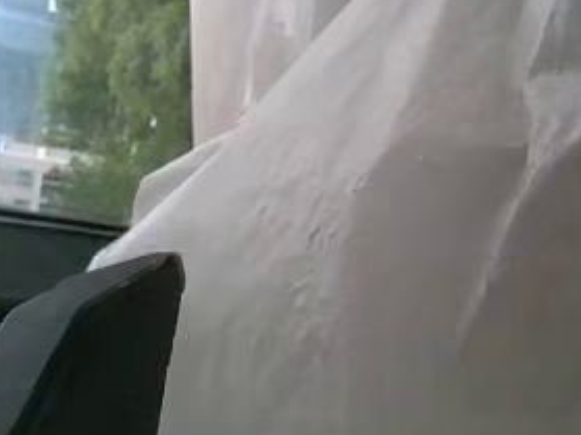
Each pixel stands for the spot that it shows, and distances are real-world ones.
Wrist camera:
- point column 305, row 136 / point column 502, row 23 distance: 0.048 metres
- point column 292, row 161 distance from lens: 0.159 metres
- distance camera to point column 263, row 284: 0.148 metres
